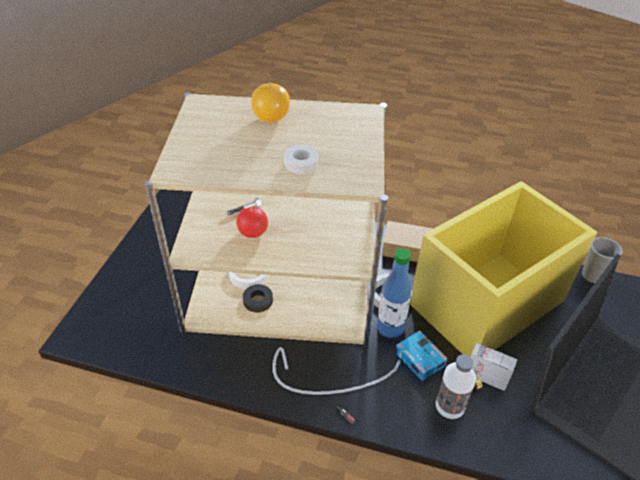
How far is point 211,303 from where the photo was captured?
133.2cm

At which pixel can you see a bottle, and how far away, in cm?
[456,387], 108.1 cm

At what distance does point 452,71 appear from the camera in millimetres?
3529

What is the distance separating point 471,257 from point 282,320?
0.462 meters

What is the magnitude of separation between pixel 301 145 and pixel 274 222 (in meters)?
0.230

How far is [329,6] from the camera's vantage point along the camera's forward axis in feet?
13.612

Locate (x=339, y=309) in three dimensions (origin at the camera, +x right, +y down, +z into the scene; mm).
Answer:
(44, 155, 1327)

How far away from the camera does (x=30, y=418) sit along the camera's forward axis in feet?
6.193

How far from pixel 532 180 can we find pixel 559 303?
1.570 meters

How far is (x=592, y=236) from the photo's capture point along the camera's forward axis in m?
1.216

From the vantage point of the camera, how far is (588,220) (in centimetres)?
261.0

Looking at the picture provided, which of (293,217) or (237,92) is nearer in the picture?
(293,217)

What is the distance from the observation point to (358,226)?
4.026 ft

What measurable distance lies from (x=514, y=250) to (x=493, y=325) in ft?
1.031

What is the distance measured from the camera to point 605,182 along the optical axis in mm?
2804

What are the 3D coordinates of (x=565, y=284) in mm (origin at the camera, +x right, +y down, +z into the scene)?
(539, 98, 1302)

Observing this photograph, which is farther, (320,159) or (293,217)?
(293,217)
